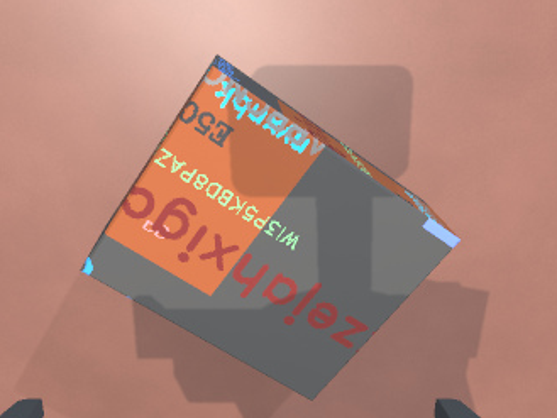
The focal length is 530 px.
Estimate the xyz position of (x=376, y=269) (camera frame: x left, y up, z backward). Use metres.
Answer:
(-0.030, -0.019, -0.169)

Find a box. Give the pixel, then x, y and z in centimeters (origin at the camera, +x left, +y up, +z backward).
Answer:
[266,234], at (0.4, -0.8, -16.1)

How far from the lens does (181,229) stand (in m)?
0.16

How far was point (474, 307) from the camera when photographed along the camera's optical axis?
8.64 inches

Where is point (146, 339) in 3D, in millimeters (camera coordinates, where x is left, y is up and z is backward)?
(54, -53, -214)

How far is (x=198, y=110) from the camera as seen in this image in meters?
0.15

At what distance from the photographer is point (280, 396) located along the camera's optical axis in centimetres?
22.9

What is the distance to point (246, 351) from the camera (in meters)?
0.18

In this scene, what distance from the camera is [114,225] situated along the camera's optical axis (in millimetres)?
157

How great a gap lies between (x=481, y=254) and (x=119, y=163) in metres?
0.14

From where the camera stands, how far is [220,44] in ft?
0.57

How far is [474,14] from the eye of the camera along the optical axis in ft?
0.58

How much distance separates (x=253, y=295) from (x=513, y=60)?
117 mm

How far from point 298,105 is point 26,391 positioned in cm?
16.5
